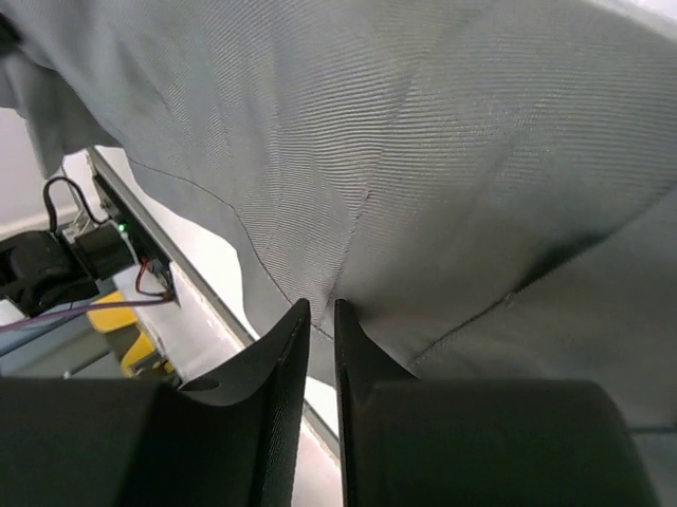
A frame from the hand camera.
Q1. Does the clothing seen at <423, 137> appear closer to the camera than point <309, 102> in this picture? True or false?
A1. true

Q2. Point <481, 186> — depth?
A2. The depth is 0.10 metres.

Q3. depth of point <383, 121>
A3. I'd estimate 0.11 metres.

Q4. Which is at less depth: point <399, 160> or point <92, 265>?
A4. Point <399, 160> is nearer.

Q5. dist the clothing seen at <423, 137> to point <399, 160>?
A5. I'd say 0.01 metres.

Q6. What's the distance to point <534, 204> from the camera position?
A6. Roughly 0.09 metres.

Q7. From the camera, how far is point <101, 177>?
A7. About 0.53 metres.

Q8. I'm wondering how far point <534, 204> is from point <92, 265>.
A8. 0.51 metres

